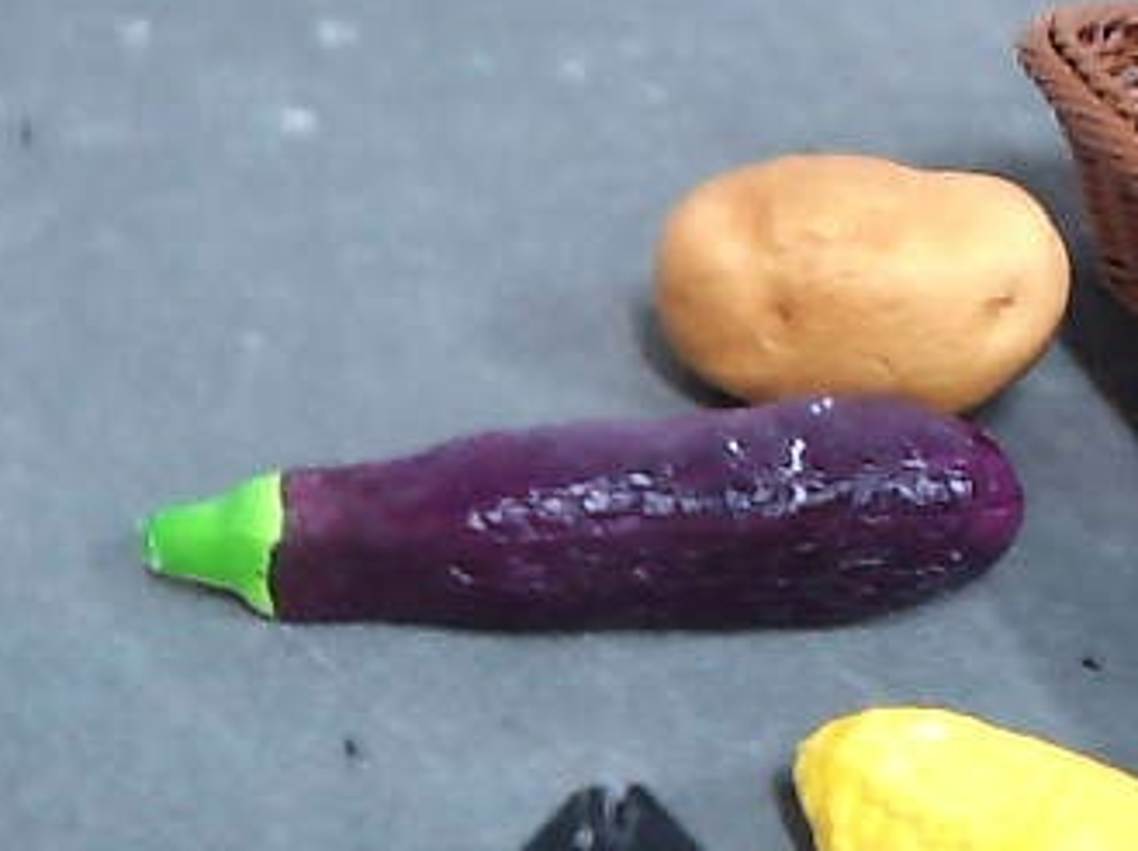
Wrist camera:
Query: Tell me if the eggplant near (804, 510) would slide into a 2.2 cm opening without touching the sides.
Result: No.
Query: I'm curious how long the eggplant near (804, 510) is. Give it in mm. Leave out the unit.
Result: 164
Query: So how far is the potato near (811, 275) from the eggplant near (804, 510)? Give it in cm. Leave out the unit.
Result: 7.1
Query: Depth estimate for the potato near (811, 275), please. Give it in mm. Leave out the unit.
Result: 342
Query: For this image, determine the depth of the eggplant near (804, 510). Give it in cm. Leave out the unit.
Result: 29.4
